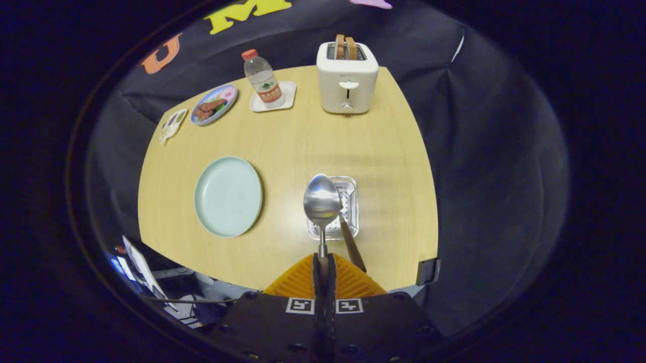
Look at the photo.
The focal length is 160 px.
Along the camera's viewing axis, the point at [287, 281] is 8 cm out.
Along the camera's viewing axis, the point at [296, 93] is 42 cm out.
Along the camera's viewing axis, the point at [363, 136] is 37 cm out.
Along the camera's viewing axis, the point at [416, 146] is 36 cm out.
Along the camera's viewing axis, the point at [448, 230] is 36 cm out.
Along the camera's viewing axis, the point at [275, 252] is 31 cm out.
